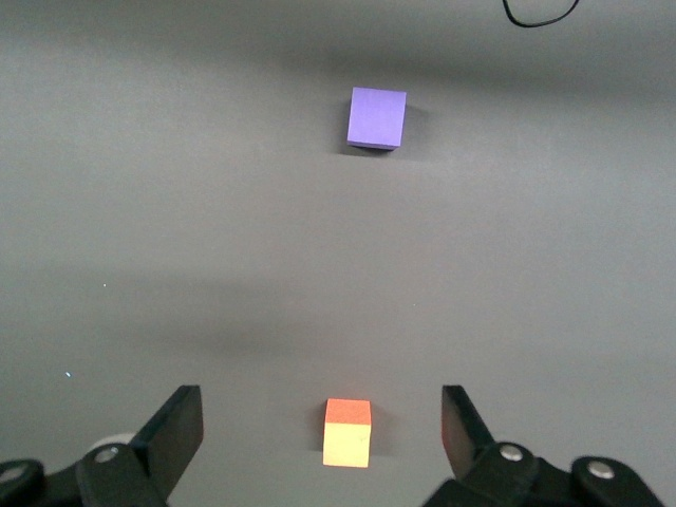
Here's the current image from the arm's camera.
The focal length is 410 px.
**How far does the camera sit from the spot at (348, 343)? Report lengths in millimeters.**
569 mm

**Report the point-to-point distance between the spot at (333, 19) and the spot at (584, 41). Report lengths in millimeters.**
312 mm

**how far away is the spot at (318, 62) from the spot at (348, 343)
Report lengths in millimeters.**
371 mm

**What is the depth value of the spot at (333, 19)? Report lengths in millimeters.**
502 mm

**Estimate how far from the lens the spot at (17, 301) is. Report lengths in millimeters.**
571 mm

